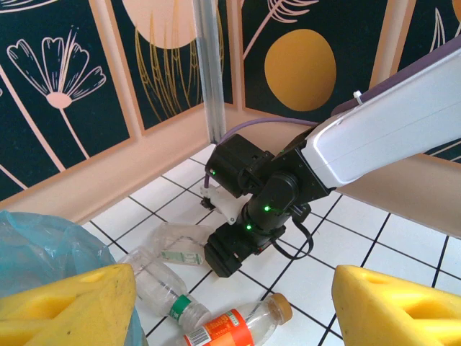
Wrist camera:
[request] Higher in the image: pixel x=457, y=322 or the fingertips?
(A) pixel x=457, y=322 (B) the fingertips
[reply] B
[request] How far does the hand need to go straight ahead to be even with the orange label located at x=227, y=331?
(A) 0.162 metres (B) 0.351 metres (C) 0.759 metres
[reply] A
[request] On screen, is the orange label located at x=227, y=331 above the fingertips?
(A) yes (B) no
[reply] B
